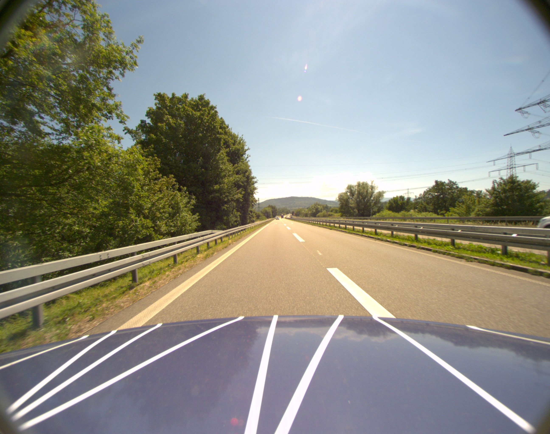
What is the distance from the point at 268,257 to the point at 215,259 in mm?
2144

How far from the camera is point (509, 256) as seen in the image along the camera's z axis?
621 cm

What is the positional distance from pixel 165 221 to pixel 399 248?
12.7m

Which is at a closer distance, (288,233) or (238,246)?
(238,246)

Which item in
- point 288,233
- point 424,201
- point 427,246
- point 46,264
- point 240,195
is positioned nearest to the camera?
point 427,246

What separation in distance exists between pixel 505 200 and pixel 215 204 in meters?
37.5

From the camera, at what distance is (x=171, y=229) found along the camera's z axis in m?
11.4

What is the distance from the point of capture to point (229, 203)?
21.3 metres

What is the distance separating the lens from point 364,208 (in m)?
74.1

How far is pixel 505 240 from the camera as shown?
592 cm

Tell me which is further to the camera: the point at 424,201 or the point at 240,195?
the point at 424,201

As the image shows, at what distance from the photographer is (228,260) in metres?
7.53

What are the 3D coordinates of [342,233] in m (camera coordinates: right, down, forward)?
(5.93, 1.26, 17.28)

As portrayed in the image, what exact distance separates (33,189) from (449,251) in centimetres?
1514

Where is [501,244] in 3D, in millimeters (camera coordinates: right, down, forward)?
(6514, 728, 5587)

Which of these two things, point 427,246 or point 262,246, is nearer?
point 427,246

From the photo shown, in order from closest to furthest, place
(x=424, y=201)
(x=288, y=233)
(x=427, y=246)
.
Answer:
1. (x=427, y=246)
2. (x=288, y=233)
3. (x=424, y=201)

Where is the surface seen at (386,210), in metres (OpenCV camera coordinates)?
(39.69, -2.97, 69.62)

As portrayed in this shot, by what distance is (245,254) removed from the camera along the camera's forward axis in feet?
28.8

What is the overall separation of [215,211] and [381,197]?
69894 millimetres

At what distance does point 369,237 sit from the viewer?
1286 centimetres

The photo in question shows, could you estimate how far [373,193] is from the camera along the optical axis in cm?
7221

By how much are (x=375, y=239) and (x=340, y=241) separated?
6.91 ft
